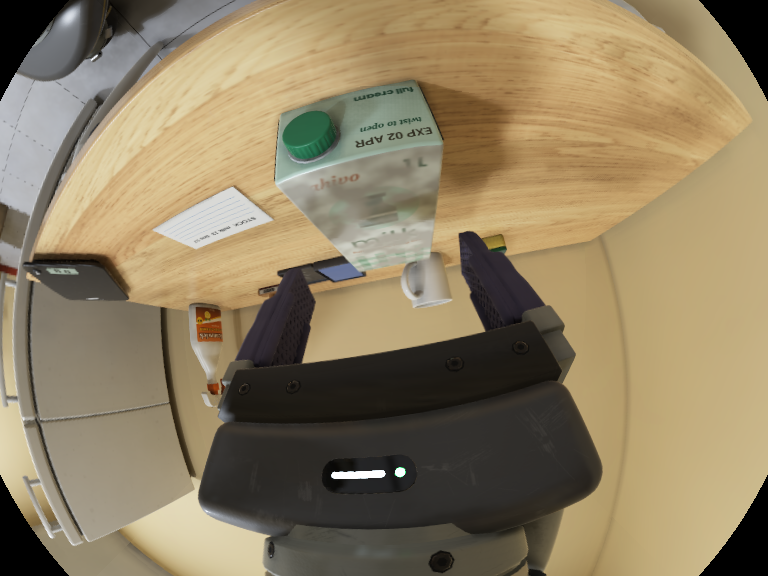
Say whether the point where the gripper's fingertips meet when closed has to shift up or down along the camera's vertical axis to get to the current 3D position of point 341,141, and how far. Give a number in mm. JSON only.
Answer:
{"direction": "up", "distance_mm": 64}

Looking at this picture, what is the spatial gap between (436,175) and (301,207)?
0.271 ft

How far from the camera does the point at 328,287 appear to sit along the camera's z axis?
0.629 m

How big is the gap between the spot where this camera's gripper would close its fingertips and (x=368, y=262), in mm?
133

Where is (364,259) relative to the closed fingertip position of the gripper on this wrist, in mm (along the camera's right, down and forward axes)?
(-19, -19, 118)

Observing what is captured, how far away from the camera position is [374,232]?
20.4cm

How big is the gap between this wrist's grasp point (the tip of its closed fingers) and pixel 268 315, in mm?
71

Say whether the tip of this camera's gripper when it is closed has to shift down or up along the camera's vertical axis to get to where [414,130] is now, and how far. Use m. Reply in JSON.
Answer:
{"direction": "up", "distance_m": 0.068}

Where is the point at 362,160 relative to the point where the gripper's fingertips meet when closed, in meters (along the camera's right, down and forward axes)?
(-0.009, -0.052, -0.037)

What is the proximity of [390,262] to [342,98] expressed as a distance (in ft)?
0.640

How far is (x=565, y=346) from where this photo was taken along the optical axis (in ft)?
0.210

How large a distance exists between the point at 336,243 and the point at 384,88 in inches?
5.08

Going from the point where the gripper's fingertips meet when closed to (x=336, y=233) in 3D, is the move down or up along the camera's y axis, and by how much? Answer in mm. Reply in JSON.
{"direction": "up", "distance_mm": 31}

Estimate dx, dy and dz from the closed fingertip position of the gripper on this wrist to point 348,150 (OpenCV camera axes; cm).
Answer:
(-1.6, -5.7, -3.8)

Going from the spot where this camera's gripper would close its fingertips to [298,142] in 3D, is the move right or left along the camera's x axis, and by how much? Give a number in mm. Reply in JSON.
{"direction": "left", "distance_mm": 40}

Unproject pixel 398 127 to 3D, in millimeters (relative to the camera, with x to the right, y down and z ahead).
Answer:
(7, -82, 114)

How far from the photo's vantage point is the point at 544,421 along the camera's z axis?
0.132 feet

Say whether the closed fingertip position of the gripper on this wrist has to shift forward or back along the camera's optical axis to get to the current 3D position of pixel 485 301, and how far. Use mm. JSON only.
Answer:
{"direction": "back", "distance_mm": 40}

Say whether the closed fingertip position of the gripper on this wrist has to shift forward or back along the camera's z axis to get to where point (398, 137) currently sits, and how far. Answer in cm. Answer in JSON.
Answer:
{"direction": "back", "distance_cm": 4.1}

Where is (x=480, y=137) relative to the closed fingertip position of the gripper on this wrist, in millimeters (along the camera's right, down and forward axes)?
(83, -116, 28)
